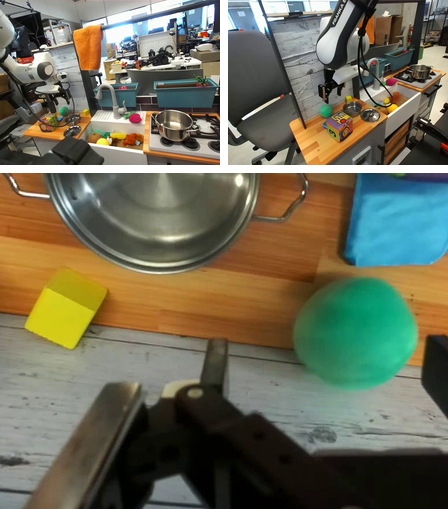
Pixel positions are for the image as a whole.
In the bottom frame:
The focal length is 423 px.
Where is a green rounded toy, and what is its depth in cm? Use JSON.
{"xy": [356, 334], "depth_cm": 21.9}
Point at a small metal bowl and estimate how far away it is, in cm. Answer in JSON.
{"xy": [154, 181], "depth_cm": 22.3}
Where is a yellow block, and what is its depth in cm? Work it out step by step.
Location: (66, 307)
Edge pixels: (48, 340), (83, 275)
Span in the image = sqrt((83 - 48)^2 + (340 - 275)^2) = 74 px
True span: about 4.2 cm
Distance = focal length * true span / span in the image = 423 * 4.2 / 74 = 24.0 cm
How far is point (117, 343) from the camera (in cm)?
25.4
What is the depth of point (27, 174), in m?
0.227
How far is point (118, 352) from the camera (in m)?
0.246
